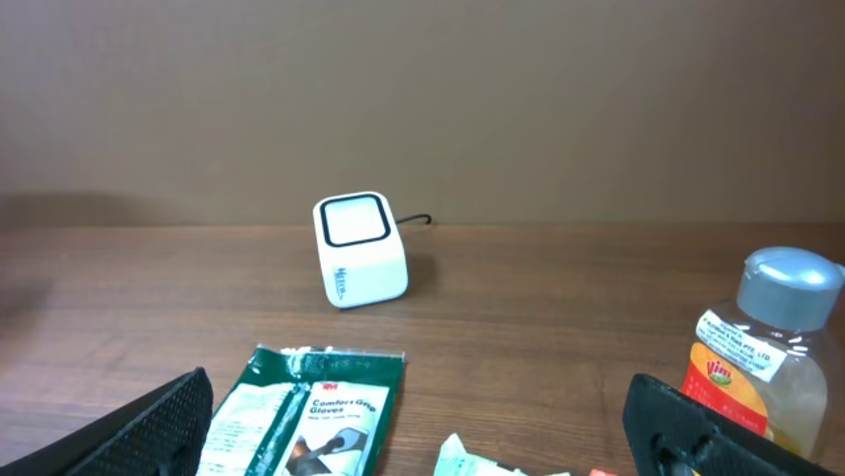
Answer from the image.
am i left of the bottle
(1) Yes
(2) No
(1) Yes
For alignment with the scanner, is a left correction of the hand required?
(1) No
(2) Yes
(2) Yes
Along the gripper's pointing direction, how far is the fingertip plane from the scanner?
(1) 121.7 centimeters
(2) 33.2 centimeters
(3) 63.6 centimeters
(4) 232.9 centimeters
(2) 33.2 centimeters
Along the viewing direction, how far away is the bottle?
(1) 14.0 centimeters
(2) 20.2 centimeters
(2) 20.2 centimeters
